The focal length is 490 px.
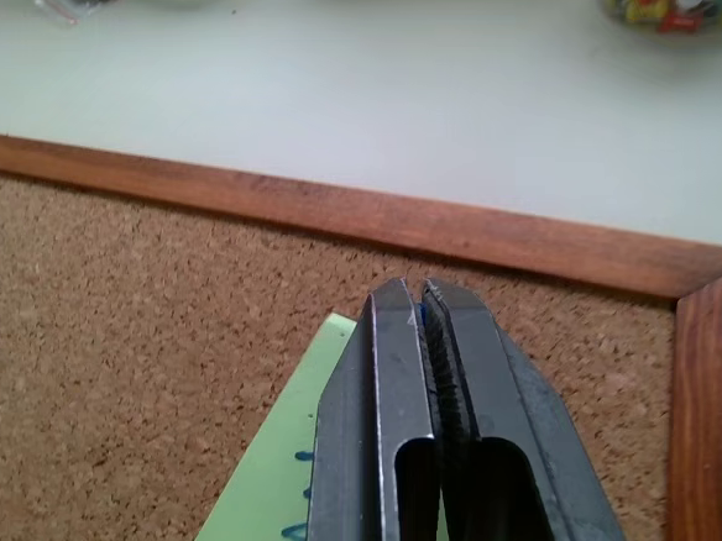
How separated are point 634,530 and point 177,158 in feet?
0.571

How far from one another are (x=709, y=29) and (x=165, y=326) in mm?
220

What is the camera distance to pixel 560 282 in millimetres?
119

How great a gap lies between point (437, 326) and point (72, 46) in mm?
263

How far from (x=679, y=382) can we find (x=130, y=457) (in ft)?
0.400

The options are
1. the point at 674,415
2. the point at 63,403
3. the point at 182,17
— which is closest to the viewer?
the point at 674,415

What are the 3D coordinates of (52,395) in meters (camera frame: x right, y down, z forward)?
(-0.080, 0.033, 0.123)

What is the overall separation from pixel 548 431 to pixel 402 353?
0.072ft

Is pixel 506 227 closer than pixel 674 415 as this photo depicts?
No

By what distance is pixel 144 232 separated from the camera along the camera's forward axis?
15.2 centimetres

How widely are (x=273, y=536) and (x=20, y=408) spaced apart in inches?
3.05

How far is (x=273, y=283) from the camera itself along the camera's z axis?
0.436ft

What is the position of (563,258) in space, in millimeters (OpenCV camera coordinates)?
(50, -3, 121)

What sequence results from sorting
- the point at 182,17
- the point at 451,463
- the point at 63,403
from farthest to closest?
the point at 182,17, the point at 63,403, the point at 451,463

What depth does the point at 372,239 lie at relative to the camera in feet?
0.441

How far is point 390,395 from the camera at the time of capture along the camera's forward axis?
65mm

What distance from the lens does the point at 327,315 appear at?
0.125 m

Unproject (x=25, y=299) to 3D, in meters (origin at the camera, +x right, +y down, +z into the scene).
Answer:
(-0.102, 0.009, 0.143)

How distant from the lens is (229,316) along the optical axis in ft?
0.423

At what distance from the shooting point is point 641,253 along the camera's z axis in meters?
0.118

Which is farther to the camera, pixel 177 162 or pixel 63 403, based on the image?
pixel 177 162

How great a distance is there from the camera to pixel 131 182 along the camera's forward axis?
16.4cm

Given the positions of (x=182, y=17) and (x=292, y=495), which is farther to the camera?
(x=182, y=17)
